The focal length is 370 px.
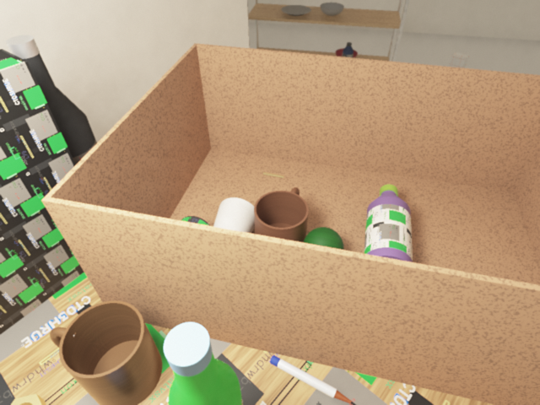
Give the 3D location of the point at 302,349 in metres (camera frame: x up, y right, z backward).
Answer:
(-0.178, 0.039, -0.452)

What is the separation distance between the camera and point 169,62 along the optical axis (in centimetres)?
100.1

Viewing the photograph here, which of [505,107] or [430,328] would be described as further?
[505,107]

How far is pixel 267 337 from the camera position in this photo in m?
0.451

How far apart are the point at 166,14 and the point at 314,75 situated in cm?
51.8

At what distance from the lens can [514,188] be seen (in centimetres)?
68.4

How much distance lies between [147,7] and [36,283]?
68.6 cm

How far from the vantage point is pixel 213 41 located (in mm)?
1079

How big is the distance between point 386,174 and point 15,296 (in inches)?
24.96

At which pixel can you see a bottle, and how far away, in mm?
(389,226), 539 mm

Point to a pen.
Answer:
(309, 379)

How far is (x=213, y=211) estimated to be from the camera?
656 millimetres

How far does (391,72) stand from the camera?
0.593 m

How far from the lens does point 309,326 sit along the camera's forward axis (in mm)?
409

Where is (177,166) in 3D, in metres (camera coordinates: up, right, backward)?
(0.062, -0.158, -0.641)

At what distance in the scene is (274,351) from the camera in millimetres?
474

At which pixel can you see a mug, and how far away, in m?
(106, 348), 0.472 m

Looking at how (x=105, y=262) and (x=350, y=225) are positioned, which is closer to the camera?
(x=105, y=262)

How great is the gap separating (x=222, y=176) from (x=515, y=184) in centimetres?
53.9

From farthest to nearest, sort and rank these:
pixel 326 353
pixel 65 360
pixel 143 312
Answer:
pixel 143 312
pixel 326 353
pixel 65 360
